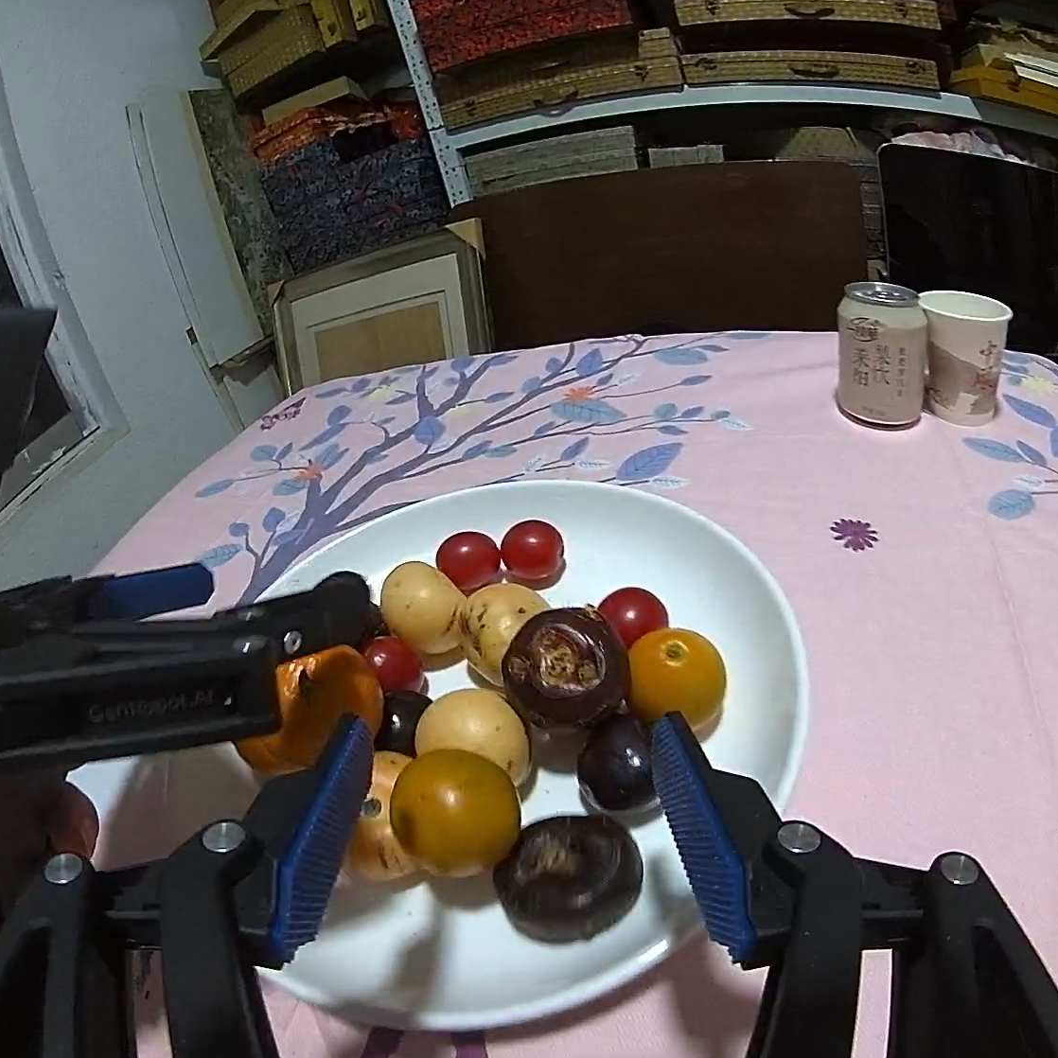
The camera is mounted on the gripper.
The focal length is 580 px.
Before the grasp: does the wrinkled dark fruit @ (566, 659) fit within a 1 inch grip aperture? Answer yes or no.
No.

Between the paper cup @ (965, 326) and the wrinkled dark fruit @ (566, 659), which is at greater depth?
That's the paper cup.

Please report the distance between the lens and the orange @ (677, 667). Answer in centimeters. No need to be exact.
That's 18 centimeters.

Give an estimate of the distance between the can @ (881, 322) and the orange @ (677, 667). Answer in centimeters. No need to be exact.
roughly 28 centimeters

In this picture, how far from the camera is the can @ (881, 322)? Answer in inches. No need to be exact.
11 inches from the camera.

